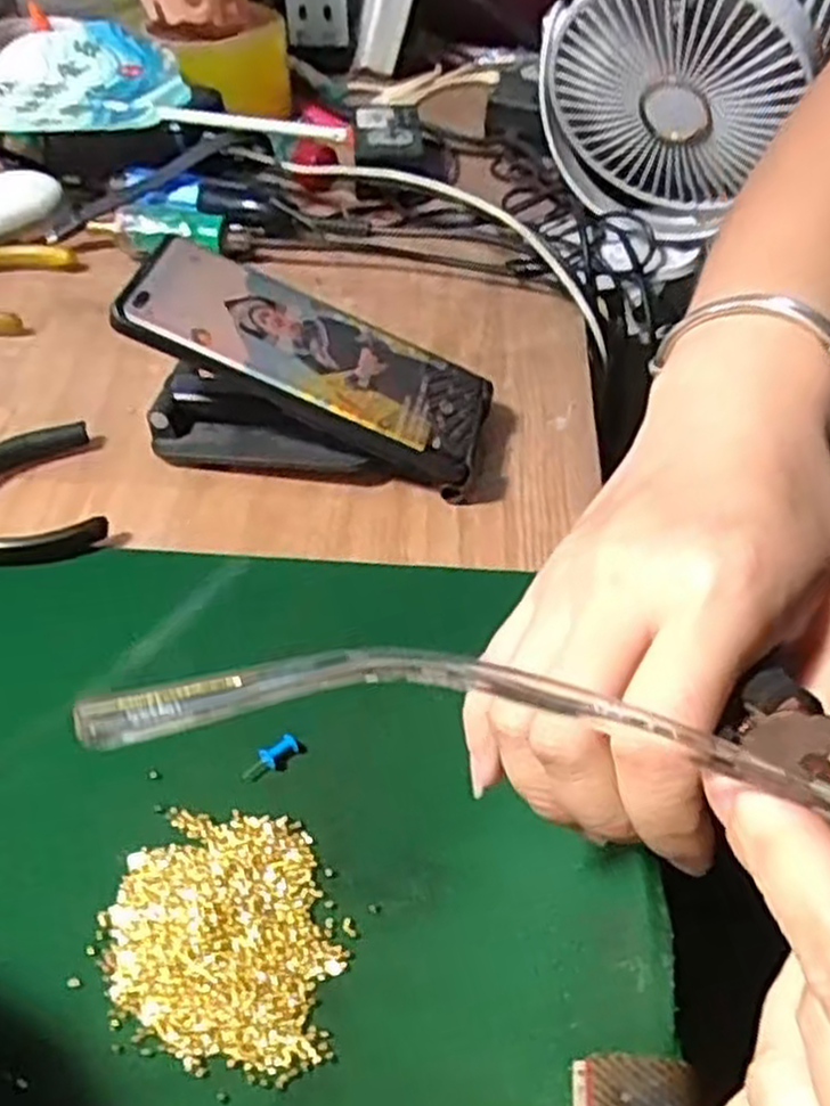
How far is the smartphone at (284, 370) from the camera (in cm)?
40.6
